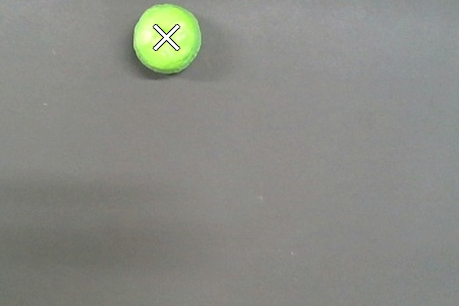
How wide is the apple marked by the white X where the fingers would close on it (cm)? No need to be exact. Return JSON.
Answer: {"estimate_cm": 7}
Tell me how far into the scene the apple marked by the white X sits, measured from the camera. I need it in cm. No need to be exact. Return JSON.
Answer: {"estimate_cm": 45}
